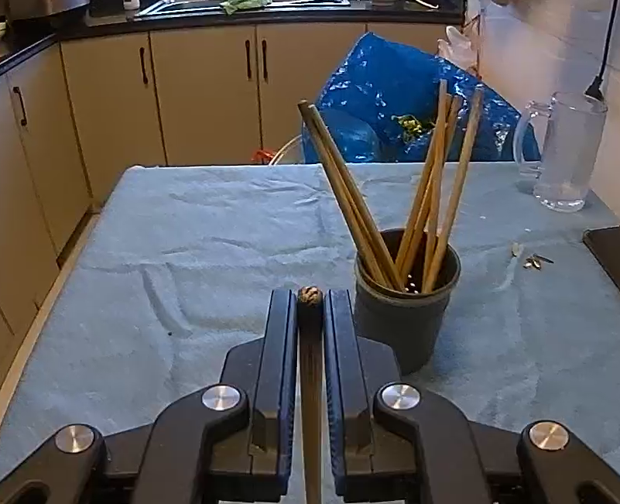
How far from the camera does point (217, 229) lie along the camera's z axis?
1.854 feet

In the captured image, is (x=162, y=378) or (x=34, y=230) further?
(x=34, y=230)

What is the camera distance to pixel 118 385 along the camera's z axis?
1.242 feet

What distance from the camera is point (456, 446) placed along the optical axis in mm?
68

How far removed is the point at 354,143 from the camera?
0.899m

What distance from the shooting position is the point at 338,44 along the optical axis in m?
1.464

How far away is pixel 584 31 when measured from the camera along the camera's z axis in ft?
2.462

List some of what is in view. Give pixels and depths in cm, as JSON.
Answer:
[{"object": "cup", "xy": [408, 307], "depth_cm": 34.3}]

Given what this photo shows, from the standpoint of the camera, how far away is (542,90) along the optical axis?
0.962 metres

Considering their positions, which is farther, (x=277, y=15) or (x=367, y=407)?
(x=277, y=15)

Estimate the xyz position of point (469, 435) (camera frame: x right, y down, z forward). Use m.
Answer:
(0.025, 0.030, 0.070)

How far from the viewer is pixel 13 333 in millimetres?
1234

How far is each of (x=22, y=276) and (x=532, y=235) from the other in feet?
4.579

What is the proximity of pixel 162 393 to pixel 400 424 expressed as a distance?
34.3 cm

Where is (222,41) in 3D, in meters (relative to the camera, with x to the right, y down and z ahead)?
(-0.293, -0.688, 1.443)

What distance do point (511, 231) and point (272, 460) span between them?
0.558m

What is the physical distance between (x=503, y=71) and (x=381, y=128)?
512mm
